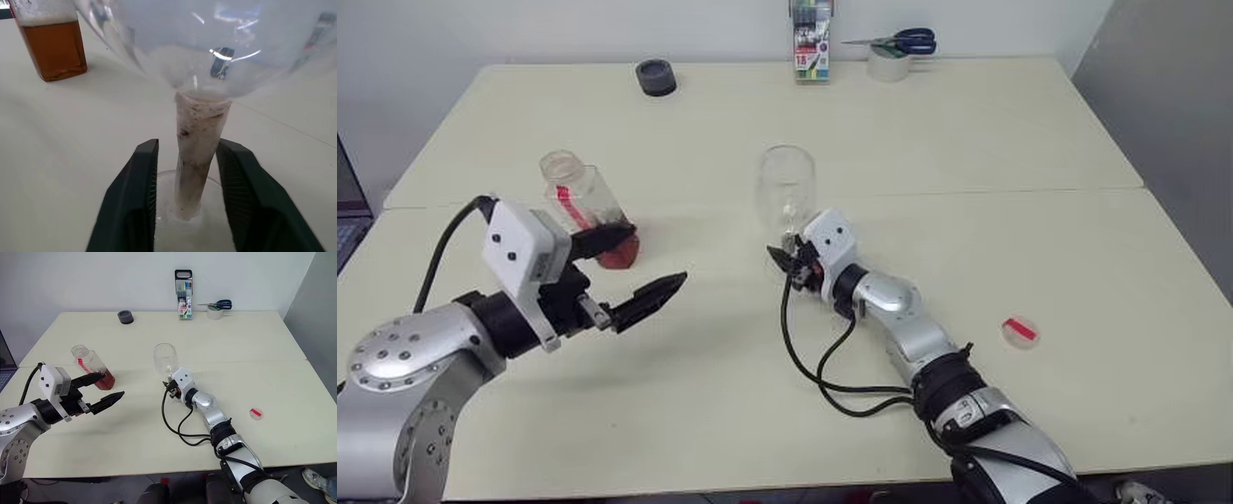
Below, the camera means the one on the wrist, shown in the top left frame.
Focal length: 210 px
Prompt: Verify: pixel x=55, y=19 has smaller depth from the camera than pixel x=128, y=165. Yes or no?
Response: no

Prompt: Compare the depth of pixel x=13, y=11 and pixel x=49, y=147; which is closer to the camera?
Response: Pixel x=49, y=147 is in front.

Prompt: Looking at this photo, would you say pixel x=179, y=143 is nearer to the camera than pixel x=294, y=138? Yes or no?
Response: yes

